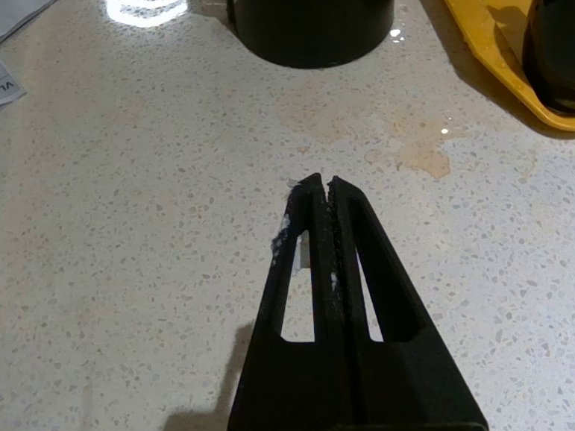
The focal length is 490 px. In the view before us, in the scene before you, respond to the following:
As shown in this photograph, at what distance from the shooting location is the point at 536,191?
31.5cm

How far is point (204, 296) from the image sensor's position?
0.951 feet

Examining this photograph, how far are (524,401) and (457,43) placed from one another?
10.80 inches

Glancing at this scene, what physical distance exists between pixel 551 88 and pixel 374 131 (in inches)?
4.73

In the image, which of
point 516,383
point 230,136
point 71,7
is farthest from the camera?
point 71,7

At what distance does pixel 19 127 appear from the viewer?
1.216ft

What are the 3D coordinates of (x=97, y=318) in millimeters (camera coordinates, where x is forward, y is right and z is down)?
(288, -114, 62)

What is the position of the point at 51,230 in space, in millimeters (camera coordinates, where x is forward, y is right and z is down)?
(321, -159, 10)

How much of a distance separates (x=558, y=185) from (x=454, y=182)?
67 mm

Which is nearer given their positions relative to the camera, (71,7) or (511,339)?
(511,339)

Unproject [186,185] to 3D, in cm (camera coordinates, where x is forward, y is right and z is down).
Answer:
(33.3, -7.0, -2.1)

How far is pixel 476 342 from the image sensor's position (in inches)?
10.56

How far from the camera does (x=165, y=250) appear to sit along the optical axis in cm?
30.8

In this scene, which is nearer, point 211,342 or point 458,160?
point 211,342

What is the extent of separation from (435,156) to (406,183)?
0.032 m

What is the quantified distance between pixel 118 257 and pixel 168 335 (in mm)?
65

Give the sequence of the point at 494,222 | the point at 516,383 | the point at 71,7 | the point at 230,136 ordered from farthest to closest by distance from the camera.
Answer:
the point at 71,7
the point at 230,136
the point at 494,222
the point at 516,383

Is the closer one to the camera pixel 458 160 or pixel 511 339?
pixel 511 339

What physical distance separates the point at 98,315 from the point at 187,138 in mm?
140

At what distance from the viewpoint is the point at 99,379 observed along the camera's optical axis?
26.9 centimetres

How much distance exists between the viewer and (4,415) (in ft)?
0.861

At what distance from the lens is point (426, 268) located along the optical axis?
291mm

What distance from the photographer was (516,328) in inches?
10.68
